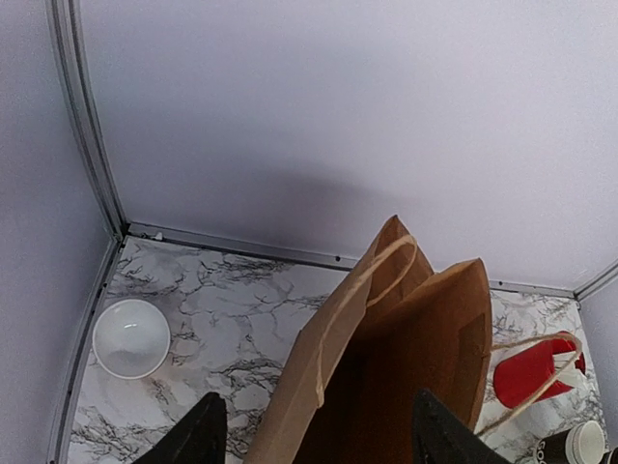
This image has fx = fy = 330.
[INFO] measured fingertip distance to the white bowl located at <131, 329>: 43.9 centimeters
[INFO] the brown paper bag located at <402, 329> distance from lens: 37.2 centimeters
[INFO] left/right shift for the brown paper bag located at <402, 329>: Right 10.3 centimeters
